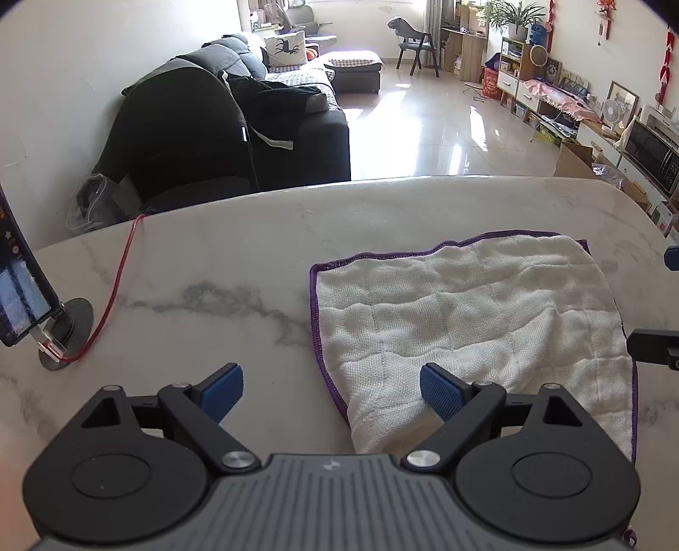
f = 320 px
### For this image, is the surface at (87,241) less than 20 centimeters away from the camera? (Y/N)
N

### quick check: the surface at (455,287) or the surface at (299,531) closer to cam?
the surface at (299,531)

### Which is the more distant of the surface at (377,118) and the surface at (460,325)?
the surface at (377,118)

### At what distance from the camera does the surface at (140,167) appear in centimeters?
84.6 centimeters

